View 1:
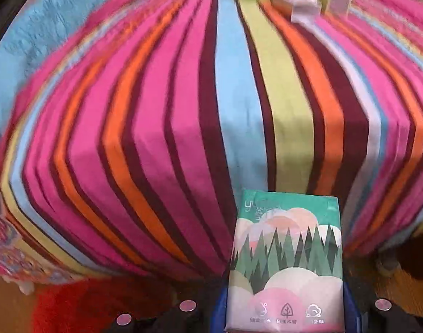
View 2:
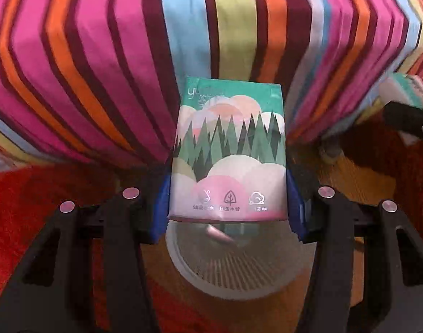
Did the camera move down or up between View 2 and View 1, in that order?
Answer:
up
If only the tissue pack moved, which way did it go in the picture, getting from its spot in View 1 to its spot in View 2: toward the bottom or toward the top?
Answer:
toward the top
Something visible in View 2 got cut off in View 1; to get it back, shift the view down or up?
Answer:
down
